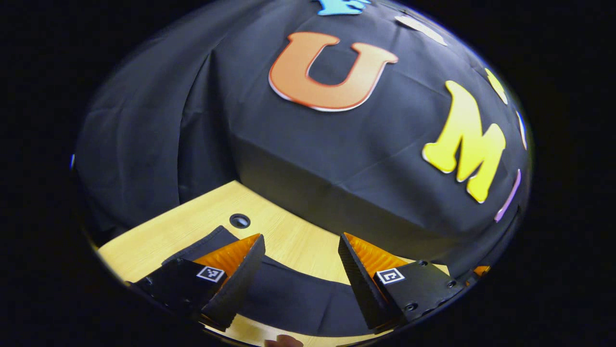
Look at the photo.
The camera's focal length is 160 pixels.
In camera coordinates, the surface at [227, 240] has a depth of 26.3 cm.
In camera coordinates, the surface at [340, 162] has a depth of 34.9 cm.
In camera coordinates, the surface at [240, 244] has a depth of 11.4 cm.
